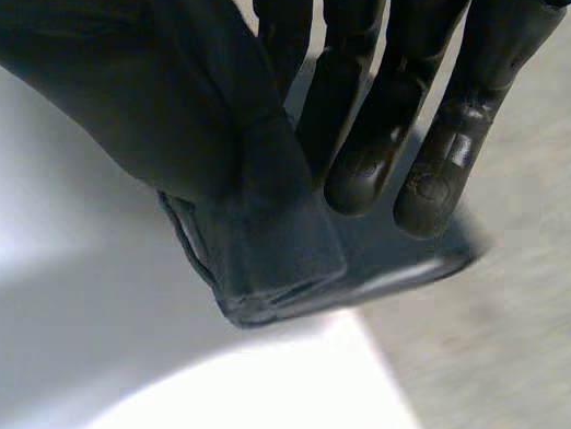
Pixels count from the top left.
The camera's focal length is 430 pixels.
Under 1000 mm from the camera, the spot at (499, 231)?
yes
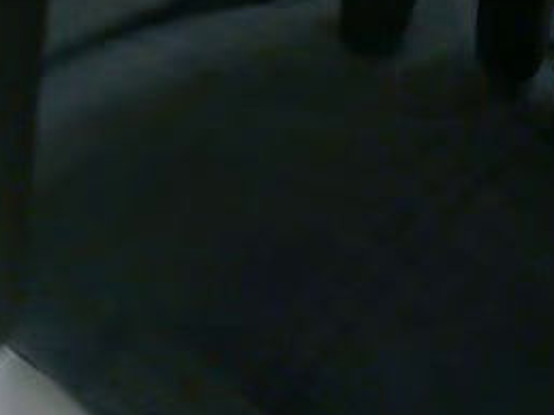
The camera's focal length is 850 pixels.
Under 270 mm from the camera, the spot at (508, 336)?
yes
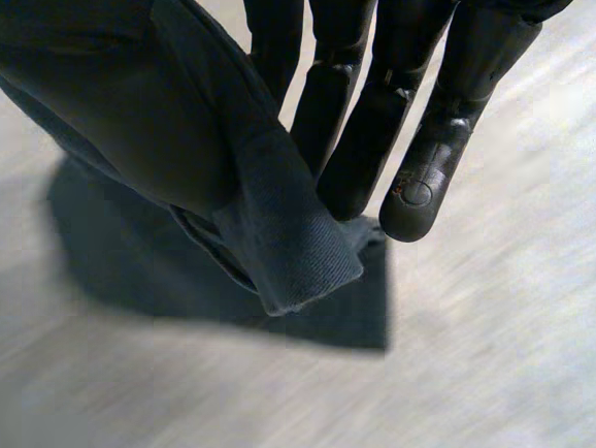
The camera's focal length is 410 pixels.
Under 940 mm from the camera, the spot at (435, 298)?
yes
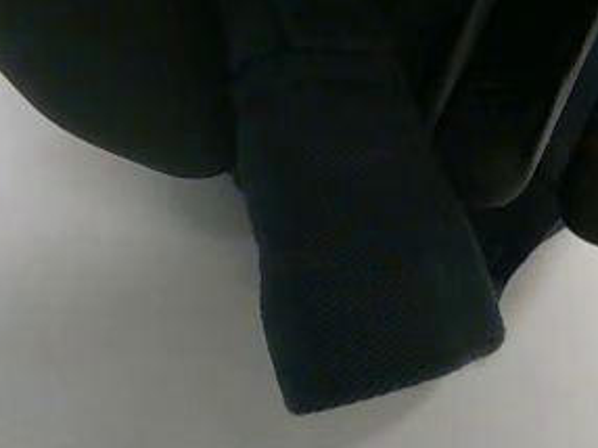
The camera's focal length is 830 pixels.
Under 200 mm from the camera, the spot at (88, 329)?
yes
